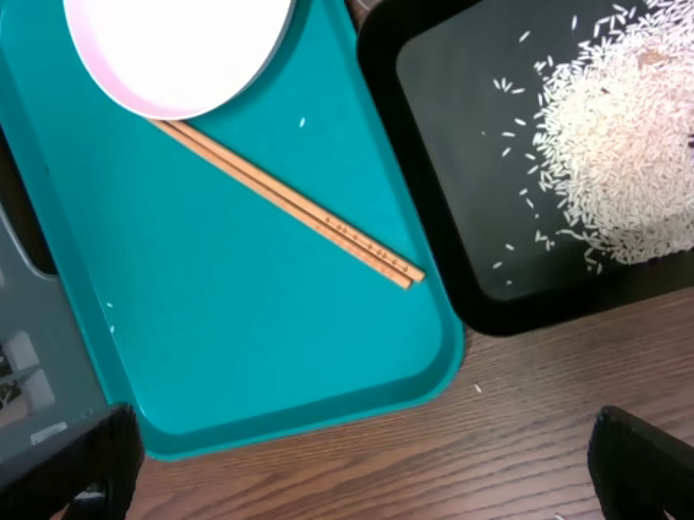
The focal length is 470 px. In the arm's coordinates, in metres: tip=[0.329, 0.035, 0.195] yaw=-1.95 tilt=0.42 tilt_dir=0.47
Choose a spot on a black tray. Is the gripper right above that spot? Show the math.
Black tray: pixel (464, 181)
Spot straight below the gripper: (471, 267)
Offset right in the picture ≈ -0.006 m
Offset up in the picture ≈ 0.051 m
Picture right, in the arm's axes = (cos(yaw), sin(yaw)) = (cos(-1.95), sin(-1.95)) = (-0.370, -0.929)
Picture up, in the arm's axes = (-sin(yaw), cos(yaw)) = (0.929, -0.370)
Move = offset right * picture right + offset up * picture up = -0.006 * (-0.370, -0.929) + 0.051 * (0.929, -0.370) = (0.050, -0.013) m
New position = tip + move = (0.329, 0.035) + (0.050, -0.013) = (0.379, 0.022) m
Distance to move = sqrt(0.050^2 + (-0.013)^2) = 0.052 m
Lined up (within 0.02 m)? 0.052 >= 0.02, so no
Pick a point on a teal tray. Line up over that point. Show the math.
Teal tray: pixel (259, 341)
Spot straight below the gripper: (471, 267)
Offset right in the picture ≈ -0.150 m
Offset up in the picture ≈ -0.065 m
Picture right, in the arm's axes = (cos(yaw), sin(yaw)) = (cos(-1.95), sin(-1.95)) = (-0.370, -0.929)
Picture up, in the arm's axes = (-sin(yaw), cos(yaw)) = (0.929, -0.370)
Move = offset right * picture right + offset up * picture up = -0.150 * (-0.370, -0.929) + (-0.065) * (0.929, -0.370) = (-0.005, 0.163) m
New position = tip + move = (0.329, 0.035) + (-0.005, 0.163) = (0.324, 0.198) m
Distance to move = sqrt((-0.005)^2 + 0.163^2) = 0.163 m
Lined up already (within 0.02 m)? 0.163 >= 0.02, so no
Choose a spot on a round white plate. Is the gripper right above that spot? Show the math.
Round white plate: pixel (175, 52)
Spot straight below the gripper: (471, 267)
Offset right in the picture ≈ -0.209 m
Offset up in the picture ≈ 0.140 m
Picture right, in the arm's axes = (cos(yaw), sin(yaw)) = (cos(-1.95), sin(-1.95)) = (-0.370, -0.929)
Picture up, in the arm's axes = (-sin(yaw), cos(yaw)) = (0.929, -0.370)
Move = offset right * picture right + offset up * picture up = -0.209 * (-0.370, -0.929) + 0.140 * (0.929, -0.370) = (0.207, 0.142) m
New position = tip + move = (0.329, 0.035) + (0.207, 0.142) = (0.536, 0.177) m
Distance to move = sqrt(0.207^2 + 0.142^2) = 0.251 m
Lined up (within 0.02 m)? 0.251 >= 0.02, so no
